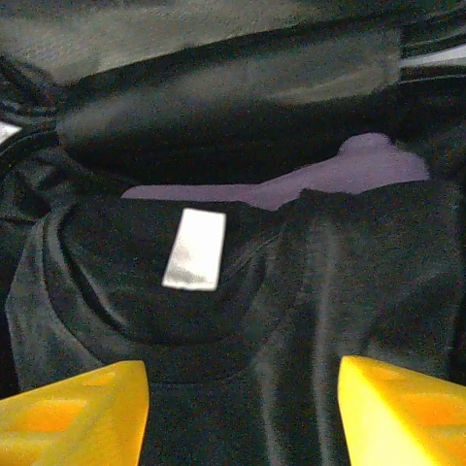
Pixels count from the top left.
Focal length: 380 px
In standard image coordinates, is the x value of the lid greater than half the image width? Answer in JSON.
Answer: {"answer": "no"}
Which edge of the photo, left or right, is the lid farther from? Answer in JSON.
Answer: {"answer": "right"}
